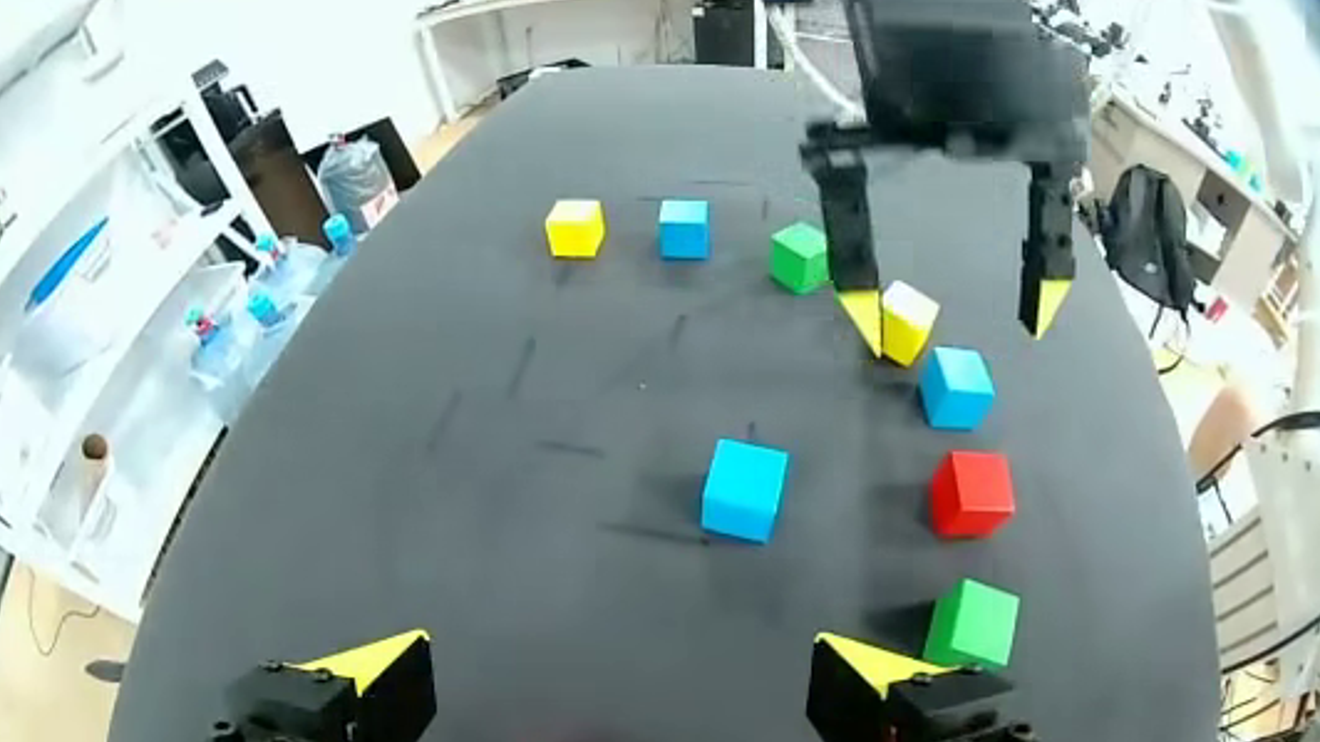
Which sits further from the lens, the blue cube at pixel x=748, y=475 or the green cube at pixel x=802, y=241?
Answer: It's the green cube.
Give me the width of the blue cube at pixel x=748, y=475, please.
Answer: I'd estimate 3.0 cm.
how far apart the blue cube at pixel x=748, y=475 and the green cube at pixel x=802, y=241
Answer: I'd say 16.6 cm.
